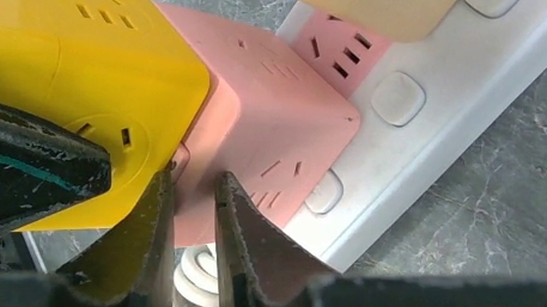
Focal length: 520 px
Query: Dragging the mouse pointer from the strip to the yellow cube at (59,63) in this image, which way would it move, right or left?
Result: Left.
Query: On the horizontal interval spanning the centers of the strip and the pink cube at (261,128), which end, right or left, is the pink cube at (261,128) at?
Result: Left.
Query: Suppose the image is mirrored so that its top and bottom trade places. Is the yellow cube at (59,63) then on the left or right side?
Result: Left.
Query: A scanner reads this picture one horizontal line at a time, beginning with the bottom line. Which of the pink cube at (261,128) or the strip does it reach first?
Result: The pink cube.
